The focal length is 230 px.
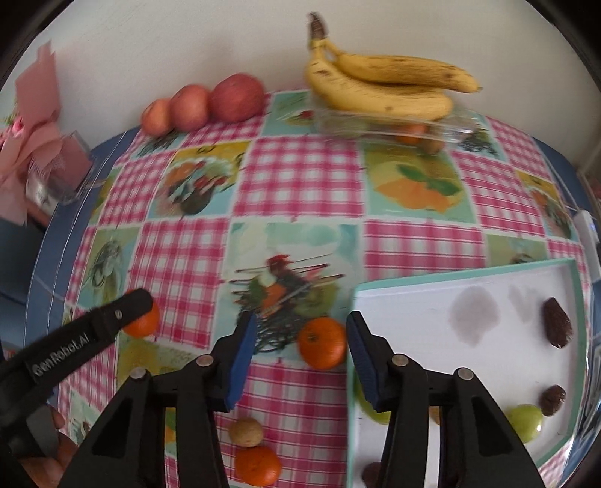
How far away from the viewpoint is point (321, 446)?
13.2 cm

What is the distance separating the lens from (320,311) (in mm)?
174

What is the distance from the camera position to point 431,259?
6.76 inches

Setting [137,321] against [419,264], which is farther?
[419,264]

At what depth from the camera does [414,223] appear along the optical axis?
183 mm

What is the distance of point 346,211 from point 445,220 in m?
0.10

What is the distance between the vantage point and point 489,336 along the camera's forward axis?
139 mm

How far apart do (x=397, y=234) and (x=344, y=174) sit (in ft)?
0.26

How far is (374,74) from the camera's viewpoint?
0.577 feet

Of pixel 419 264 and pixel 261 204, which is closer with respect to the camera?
pixel 419 264

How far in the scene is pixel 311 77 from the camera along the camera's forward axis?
17.1 centimetres

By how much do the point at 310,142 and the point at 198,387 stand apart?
25.4 cm

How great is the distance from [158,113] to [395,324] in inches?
16.61

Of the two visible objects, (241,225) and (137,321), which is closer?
(137,321)

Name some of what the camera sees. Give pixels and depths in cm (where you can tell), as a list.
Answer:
- clear plastic punnet (394, 125)
- small tan round fruit (246, 432): 12.4 cm

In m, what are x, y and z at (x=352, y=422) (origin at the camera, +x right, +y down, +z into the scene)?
(0.034, 0.106, 0.118)

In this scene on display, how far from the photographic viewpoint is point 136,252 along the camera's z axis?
0.710 ft

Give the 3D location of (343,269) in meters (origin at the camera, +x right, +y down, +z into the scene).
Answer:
(0.035, 0.009, 0.182)
